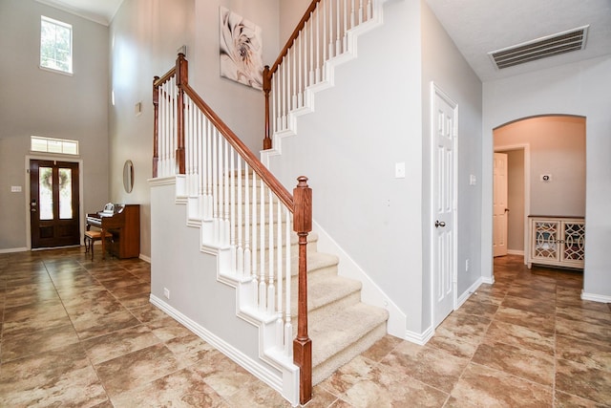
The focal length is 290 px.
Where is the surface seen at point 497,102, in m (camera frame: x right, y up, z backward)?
(2.63, 1.38, -3.97)

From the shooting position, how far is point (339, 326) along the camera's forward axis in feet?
7.40

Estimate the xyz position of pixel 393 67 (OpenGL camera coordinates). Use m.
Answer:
(0.76, 1.17, -2.49)

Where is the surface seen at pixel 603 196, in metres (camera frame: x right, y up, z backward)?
(3.41, 0.09, -3.32)

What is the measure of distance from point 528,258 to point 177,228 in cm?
559

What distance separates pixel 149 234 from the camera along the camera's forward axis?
5.45 m

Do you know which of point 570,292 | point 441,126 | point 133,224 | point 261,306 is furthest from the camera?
point 133,224

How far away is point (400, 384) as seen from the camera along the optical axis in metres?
1.85

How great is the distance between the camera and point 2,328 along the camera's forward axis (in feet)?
8.80

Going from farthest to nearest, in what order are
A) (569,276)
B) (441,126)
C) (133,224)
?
(133,224) → (569,276) → (441,126)

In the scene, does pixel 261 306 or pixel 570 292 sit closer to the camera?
pixel 261 306

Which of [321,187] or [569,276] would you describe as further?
[569,276]

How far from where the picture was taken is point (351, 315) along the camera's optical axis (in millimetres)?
2430

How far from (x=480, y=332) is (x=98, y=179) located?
8782mm

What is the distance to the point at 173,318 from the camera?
9.48ft

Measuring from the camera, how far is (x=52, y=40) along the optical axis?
6.99 metres

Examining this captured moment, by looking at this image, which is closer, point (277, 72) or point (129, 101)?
point (277, 72)

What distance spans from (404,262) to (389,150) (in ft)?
3.16

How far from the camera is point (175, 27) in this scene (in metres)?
4.50

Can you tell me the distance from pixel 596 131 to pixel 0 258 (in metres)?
9.99

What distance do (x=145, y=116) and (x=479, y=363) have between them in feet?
20.6

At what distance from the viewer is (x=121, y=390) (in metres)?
1.81

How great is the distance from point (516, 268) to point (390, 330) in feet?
12.2
